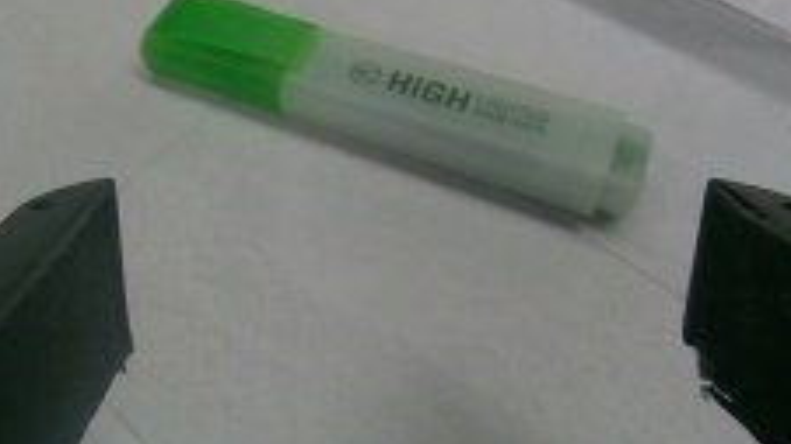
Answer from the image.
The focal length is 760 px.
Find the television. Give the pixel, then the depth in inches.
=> I don't see any television in this image.
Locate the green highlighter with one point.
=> (393, 99)
